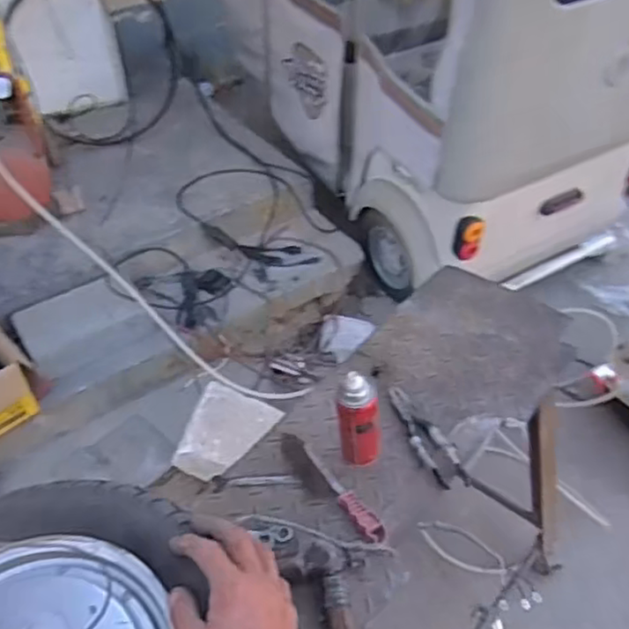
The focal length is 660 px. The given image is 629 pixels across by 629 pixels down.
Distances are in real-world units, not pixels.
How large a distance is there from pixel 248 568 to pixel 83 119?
2431 millimetres

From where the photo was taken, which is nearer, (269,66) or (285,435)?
(285,435)

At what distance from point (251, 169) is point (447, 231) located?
792 millimetres

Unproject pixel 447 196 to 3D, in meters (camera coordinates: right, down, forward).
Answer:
(0.379, -0.336, 1.866)

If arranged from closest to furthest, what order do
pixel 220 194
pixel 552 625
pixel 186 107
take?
pixel 552 625
pixel 220 194
pixel 186 107

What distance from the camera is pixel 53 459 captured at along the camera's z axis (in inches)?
70.52

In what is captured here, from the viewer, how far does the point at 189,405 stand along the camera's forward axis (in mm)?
1862

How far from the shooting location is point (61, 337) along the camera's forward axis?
189.1cm

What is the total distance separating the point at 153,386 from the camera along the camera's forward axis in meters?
1.880

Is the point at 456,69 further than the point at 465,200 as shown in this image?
No

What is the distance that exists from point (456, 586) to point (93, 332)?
120.4 cm

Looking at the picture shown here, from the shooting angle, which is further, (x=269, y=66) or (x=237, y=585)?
(x=269, y=66)

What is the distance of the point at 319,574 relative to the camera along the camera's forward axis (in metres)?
0.877

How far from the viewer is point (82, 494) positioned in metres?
0.617

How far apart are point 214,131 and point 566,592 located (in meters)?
1.932

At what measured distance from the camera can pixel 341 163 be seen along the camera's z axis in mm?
2448

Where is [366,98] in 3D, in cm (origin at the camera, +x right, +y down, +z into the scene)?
(16.9, -70.7, 214.9)

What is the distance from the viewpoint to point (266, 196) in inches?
87.00

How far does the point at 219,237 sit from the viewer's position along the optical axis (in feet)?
7.178

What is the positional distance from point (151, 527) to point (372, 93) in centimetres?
176.2

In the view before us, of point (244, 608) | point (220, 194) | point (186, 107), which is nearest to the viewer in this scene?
point (244, 608)

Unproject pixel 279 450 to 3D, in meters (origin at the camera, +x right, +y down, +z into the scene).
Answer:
(-0.056, 0.219, 1.059)

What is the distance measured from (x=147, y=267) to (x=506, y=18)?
1.280m
